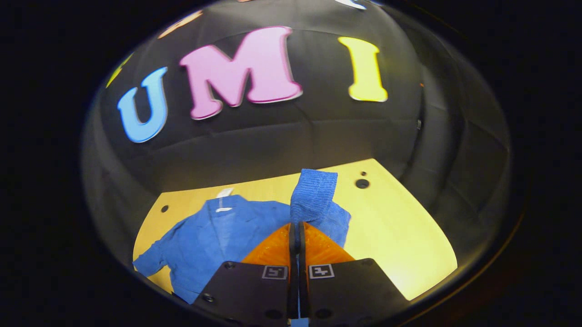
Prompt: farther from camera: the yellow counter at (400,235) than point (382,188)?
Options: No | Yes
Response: No

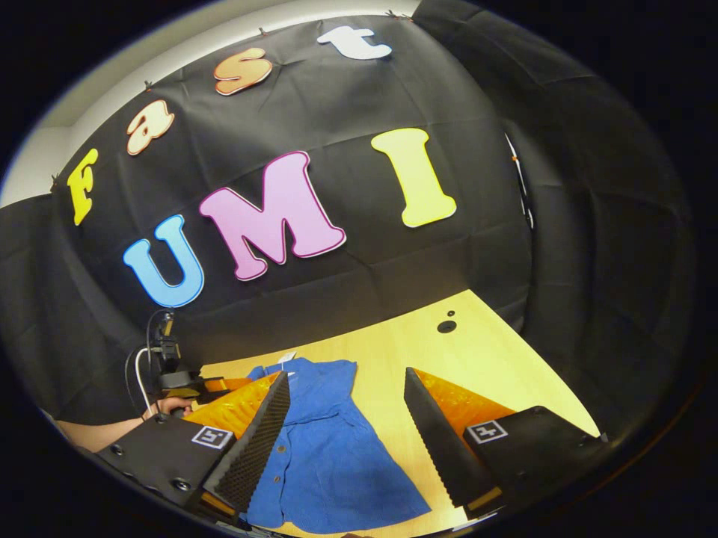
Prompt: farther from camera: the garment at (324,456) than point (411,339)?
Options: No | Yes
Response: No

